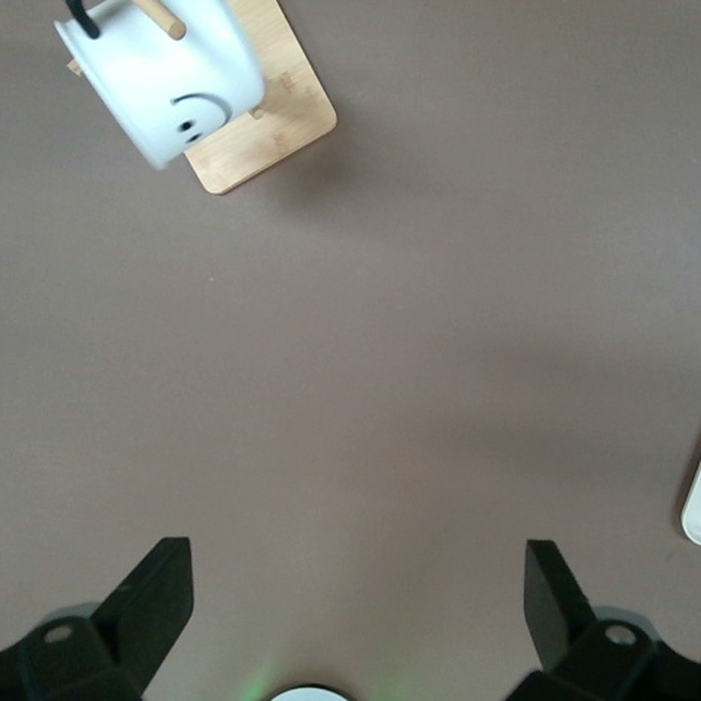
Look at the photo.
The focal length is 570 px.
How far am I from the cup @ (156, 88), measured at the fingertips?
It measures 29.1cm.

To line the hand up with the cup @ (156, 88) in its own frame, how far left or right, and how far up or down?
Move 12.4cm left and 20.0cm up.

